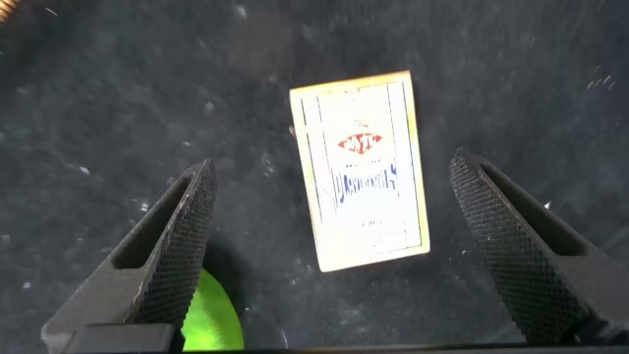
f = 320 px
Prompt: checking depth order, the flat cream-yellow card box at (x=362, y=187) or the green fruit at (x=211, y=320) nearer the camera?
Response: The green fruit

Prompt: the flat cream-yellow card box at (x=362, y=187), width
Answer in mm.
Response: 62 mm

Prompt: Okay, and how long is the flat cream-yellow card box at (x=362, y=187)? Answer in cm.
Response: 9.8 cm

